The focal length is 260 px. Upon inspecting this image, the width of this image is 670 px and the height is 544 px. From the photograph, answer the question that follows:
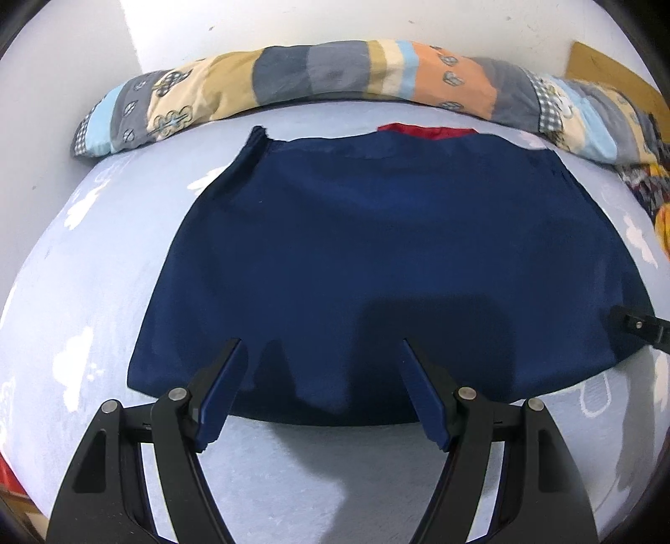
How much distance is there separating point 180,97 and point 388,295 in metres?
0.564

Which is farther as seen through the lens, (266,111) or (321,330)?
(266,111)

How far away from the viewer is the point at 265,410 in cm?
13.4

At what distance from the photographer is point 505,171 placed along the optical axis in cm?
21.8

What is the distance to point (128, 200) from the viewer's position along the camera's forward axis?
0.318 metres

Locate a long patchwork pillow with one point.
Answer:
[335, 79]

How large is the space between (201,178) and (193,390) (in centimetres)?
31.7

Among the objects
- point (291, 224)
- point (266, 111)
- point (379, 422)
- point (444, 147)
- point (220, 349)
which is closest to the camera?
point (379, 422)

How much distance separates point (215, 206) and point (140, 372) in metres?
0.163

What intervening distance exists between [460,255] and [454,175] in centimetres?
10.4

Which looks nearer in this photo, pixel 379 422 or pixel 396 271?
pixel 379 422

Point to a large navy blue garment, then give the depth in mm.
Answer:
[385,251], 180 mm

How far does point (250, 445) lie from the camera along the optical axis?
0.133 metres

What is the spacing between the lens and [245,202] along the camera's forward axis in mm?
228

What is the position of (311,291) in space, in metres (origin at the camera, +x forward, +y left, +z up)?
(0.168, 0.008, -0.011)

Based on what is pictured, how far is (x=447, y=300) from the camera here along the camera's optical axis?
15.3cm

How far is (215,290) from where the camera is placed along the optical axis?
0.172 meters

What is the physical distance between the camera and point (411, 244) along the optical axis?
7.13 inches

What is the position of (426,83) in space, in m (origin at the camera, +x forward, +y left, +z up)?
(0.352, -0.188, 0.349)

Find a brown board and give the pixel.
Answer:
(606, 71)

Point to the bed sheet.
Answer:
(83, 318)
